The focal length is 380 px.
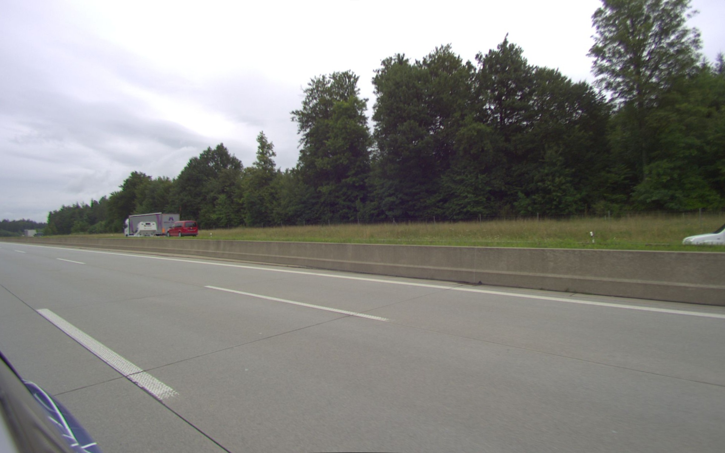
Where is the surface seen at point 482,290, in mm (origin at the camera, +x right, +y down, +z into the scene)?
(2952, 1479, 8856)

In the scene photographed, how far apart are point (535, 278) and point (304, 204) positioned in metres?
60.5

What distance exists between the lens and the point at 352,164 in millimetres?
63054

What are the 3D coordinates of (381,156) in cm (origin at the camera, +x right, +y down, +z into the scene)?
(396, -1086, 6084)

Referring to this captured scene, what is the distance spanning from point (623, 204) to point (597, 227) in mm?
14203

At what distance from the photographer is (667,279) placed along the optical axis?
7.65m

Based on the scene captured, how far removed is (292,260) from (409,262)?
603 centimetres

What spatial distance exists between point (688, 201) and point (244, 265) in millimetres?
40802

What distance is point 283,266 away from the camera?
15.8 meters

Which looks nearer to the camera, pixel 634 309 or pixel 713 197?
pixel 634 309

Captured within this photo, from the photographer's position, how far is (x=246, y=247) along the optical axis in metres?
18.7

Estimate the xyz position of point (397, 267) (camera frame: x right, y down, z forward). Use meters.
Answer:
(1.30, 1.30, 12.06)

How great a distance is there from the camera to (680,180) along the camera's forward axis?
120ft

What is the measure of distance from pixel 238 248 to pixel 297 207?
158 ft

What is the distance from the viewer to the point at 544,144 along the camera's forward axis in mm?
43784

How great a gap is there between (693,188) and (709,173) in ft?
15.3

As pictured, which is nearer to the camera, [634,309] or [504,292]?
[634,309]

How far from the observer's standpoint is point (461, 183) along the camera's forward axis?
49.5 m

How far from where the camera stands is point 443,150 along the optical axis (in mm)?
57691

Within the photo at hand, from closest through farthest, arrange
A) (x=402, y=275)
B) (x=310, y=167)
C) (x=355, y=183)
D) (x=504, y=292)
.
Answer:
(x=504, y=292) < (x=402, y=275) < (x=355, y=183) < (x=310, y=167)

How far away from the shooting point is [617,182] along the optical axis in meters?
40.2

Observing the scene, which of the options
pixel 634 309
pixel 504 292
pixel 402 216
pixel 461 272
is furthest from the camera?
pixel 402 216
